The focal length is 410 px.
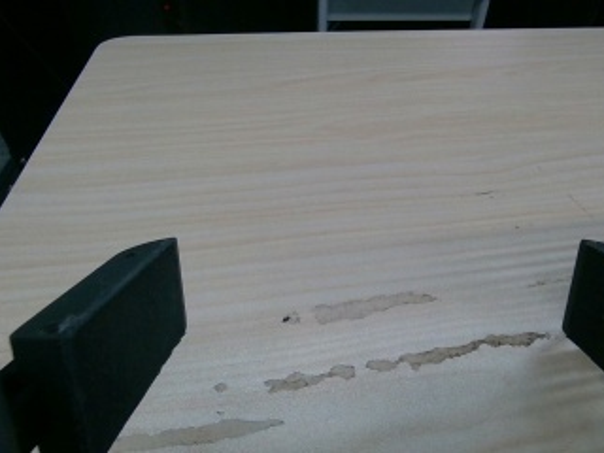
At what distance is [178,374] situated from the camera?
0.135 m

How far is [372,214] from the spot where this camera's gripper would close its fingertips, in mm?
80

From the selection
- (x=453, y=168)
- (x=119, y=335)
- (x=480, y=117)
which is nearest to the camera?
(x=119, y=335)

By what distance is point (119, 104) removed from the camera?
0.900 ft

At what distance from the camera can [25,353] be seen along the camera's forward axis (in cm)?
5.5

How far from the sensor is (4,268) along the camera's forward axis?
0.171 metres

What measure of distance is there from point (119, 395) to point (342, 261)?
4.48 inches

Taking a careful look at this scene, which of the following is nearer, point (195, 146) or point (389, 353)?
point (389, 353)

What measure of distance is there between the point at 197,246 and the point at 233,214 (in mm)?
24

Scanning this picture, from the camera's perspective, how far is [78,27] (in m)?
1.148

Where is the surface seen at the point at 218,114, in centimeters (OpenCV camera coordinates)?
(-5.2, -7.1, 26.4)

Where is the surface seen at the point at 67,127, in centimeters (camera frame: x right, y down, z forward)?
(-13.7, -5.8, 25.2)

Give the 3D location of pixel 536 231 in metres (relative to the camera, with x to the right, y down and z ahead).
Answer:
(0.108, 0.002, 0.180)

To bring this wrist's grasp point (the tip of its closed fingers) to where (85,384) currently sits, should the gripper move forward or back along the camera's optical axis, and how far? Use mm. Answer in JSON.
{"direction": "back", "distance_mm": 54}

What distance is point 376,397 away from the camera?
0.416ft

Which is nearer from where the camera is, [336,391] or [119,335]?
[119,335]

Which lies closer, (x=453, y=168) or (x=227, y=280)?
(x=227, y=280)

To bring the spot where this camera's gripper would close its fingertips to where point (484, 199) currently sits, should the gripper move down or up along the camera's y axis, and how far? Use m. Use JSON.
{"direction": "up", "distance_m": 0.021}

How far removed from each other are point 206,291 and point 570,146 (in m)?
0.224

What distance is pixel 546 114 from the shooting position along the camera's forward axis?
263 mm

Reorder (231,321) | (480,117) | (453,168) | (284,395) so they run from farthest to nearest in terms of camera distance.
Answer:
1. (480,117)
2. (453,168)
3. (231,321)
4. (284,395)

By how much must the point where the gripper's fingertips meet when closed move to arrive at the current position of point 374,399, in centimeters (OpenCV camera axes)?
(0.3, 4.6, 1.4)

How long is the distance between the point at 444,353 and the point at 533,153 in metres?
0.152

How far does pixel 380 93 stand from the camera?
28.7 centimetres

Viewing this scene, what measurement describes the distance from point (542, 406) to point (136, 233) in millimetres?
168

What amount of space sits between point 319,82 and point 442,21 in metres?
1.151

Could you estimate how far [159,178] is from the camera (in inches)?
8.41
